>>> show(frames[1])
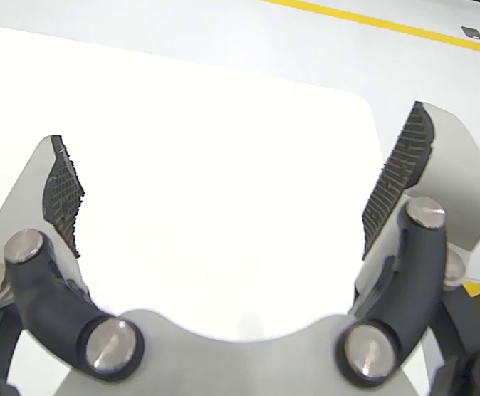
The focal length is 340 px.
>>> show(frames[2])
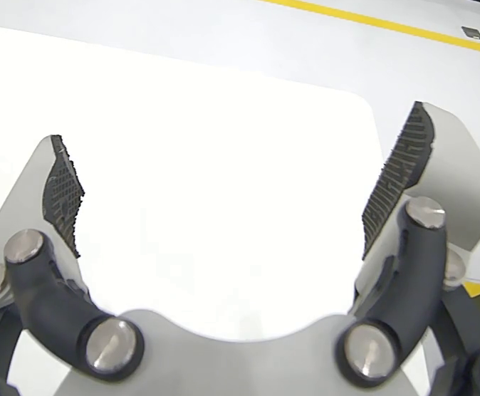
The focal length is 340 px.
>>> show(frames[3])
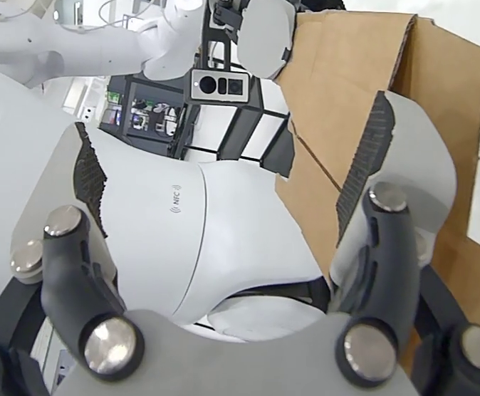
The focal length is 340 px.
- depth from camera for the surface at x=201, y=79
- 1.1 feet
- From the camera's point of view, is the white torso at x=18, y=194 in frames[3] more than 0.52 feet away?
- yes
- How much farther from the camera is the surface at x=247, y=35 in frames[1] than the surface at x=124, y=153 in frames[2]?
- 3.7 feet
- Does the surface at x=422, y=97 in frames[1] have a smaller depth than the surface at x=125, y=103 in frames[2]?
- no
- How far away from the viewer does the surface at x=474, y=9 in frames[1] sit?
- 6.6 feet
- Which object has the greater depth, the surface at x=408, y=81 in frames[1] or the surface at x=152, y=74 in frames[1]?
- the surface at x=408, y=81 in frames[1]
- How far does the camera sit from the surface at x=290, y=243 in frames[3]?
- 1.5 feet
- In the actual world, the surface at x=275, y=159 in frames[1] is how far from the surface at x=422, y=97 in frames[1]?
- 4.6 feet
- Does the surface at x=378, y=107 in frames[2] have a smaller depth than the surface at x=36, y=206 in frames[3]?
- no
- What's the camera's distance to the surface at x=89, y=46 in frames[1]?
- 1.5 feet
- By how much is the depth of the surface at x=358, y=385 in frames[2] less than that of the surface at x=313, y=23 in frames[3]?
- 0.4 feet
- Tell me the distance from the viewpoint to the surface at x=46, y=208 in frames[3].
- 0.3 feet
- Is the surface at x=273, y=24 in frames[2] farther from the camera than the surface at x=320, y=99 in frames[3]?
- yes
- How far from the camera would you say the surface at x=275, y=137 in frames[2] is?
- 1.3 feet
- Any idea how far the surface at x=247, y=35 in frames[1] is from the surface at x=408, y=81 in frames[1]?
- 2.6 feet
